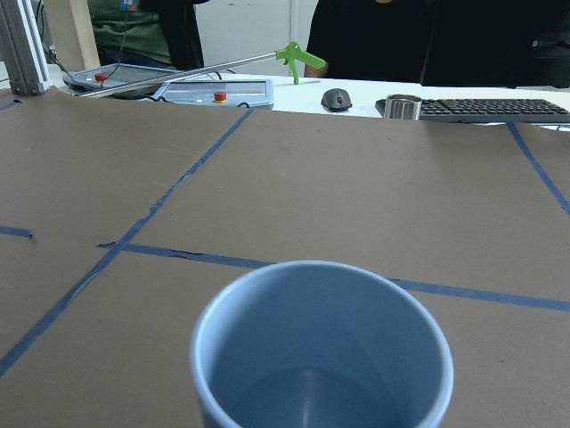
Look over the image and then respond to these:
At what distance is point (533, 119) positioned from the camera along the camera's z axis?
3.074 ft

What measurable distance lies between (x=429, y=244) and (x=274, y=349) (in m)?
0.22

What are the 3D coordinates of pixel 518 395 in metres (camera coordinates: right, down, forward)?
(0.129, 0.101, 0.228)

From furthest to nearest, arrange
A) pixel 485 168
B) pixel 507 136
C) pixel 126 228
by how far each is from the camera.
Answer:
1. pixel 507 136
2. pixel 485 168
3. pixel 126 228

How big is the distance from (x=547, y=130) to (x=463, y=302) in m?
0.45

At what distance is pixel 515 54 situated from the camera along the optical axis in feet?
2.19

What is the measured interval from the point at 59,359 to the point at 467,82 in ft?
2.27

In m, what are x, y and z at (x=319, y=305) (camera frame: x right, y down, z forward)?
(0.013, 0.037, 0.165)

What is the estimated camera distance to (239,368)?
0.16 m

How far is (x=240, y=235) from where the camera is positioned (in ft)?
1.19

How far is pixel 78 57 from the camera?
135.4 cm

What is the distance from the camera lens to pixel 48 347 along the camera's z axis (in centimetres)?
25.4

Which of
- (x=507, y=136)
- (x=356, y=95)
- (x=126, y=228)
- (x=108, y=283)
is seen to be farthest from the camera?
(x=356, y=95)

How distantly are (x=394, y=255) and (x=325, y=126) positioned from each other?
0.33 meters

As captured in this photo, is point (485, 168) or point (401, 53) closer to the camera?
point (485, 168)

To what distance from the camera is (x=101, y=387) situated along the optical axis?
0.23 m

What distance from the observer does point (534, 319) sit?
27.8 centimetres

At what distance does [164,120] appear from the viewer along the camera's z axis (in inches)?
24.95

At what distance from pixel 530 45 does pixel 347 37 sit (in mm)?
843

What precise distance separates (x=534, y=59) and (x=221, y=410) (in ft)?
2.53

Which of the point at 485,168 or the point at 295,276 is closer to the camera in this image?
the point at 295,276

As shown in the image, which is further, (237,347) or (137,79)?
(137,79)

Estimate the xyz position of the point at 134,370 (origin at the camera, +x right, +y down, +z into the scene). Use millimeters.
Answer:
(-88, 92, 240)
